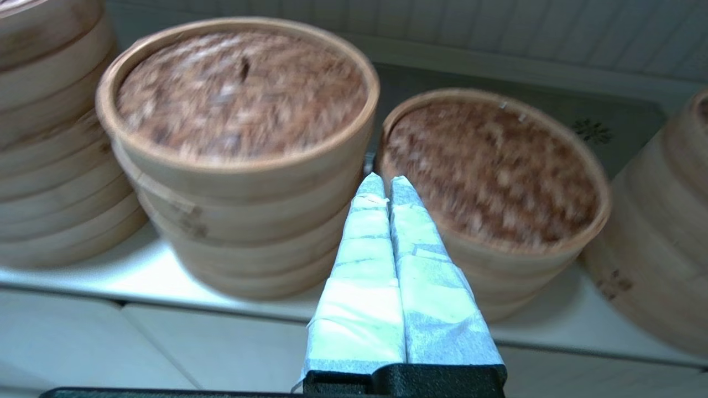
front-most of point [215, 144], point [675, 291]	Point [215, 144].
depth reading for point [630, 226]	44.3 cm.
distance camera to point [256, 49]	38.9 cm.
point [47, 245] z distance from camera	43.4 cm.
point [630, 226] → point [551, 196] length	14.0 cm.
point [62, 200] distance from viewpoint	40.4 cm.
3D dist point [215, 144] to point [47, 245]	30.5 cm.
